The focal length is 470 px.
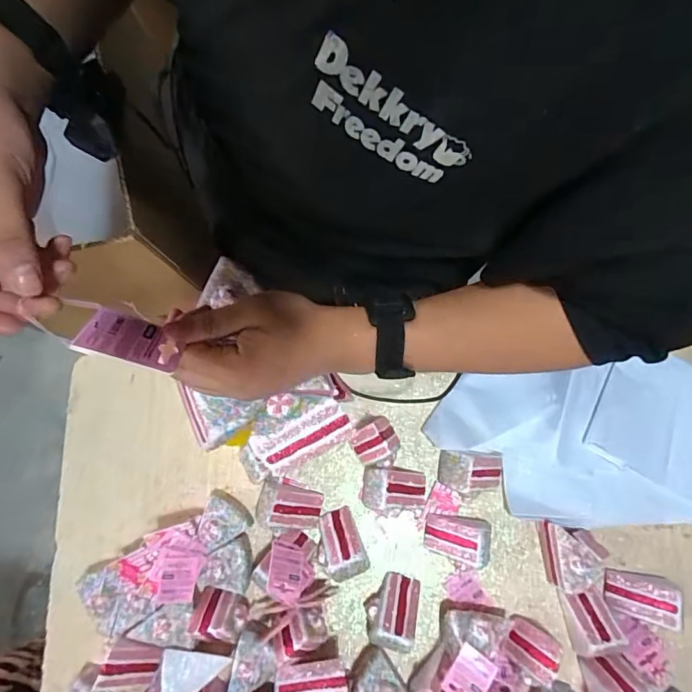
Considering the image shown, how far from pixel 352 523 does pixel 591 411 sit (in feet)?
1.287

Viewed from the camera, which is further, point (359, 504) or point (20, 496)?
point (20, 496)

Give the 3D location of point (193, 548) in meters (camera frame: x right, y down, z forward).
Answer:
(-0.201, 0.267, 0.622)

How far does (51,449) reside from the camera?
1.563m

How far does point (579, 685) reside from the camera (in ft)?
2.089

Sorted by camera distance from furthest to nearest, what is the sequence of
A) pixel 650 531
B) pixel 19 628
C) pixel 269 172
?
pixel 19 628, pixel 650 531, pixel 269 172

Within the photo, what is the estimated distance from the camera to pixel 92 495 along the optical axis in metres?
0.714

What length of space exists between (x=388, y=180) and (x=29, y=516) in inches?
67.28

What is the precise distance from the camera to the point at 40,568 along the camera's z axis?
143.3cm

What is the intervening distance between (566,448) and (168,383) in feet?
2.012

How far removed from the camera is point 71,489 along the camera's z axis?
71.2 cm

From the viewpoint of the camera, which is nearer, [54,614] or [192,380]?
[192,380]

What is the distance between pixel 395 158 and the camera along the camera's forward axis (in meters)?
0.225

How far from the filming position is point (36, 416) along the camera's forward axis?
156.1 centimetres

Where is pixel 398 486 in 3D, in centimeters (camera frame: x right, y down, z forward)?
(7.8, 20.7, 69.7)

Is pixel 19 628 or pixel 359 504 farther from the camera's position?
pixel 19 628

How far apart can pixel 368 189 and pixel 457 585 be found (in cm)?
60.9

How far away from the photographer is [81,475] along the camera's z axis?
2.356ft

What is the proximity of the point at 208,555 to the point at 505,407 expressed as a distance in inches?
18.41

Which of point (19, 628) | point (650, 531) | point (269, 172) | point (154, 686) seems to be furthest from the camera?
point (19, 628)

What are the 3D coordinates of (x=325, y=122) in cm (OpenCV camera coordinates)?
(-1.0, -10.7, 22.7)

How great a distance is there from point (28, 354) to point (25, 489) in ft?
1.419

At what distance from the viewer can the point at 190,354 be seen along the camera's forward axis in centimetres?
32.5
